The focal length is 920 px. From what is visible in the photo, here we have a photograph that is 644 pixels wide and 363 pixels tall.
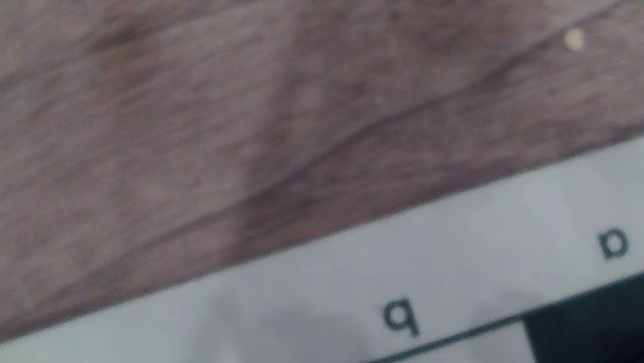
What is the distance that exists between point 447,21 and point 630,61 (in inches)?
1.31

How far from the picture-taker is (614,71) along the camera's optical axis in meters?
0.154

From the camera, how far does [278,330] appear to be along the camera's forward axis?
0.499 ft

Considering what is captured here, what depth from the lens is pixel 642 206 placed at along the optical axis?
0.147m

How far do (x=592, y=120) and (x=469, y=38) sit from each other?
0.086 feet

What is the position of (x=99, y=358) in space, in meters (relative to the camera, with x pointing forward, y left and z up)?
(0.156, 0.040, -0.031)

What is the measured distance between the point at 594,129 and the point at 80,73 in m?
0.097

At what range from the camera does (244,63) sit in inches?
6.50

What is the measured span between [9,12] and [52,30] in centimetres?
1.3

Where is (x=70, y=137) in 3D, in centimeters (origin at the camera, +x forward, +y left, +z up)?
(16.8, 4.8, 0.9)

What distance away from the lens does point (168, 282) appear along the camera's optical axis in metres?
0.158

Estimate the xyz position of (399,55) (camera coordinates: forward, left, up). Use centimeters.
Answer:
(16.1, -1.3, 2.3)

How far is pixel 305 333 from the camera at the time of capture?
0.151 metres

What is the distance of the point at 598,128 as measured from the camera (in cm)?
15.2

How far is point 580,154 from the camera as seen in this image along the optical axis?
15.2 centimetres

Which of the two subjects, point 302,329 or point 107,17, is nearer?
point 302,329

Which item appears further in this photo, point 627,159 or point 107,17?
point 107,17

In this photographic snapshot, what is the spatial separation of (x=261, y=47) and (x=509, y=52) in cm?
4.5

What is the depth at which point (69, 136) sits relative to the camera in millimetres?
168

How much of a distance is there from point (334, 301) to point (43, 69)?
75mm

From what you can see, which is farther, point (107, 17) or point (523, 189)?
point (107, 17)
